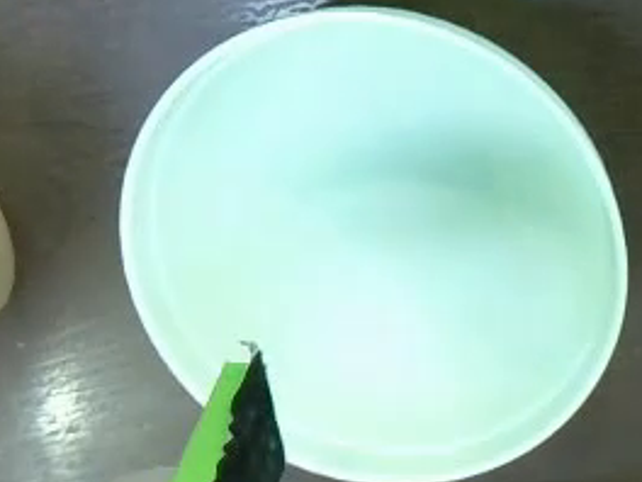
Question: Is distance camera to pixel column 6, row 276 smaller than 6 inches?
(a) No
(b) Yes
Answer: a

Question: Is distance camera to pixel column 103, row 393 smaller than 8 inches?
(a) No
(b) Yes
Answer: a

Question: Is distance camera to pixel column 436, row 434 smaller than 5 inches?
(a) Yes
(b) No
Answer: b

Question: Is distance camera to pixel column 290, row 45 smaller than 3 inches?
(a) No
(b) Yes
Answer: a

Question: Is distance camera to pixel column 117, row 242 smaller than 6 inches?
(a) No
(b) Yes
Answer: a

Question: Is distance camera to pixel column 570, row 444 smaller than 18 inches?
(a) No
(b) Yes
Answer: b

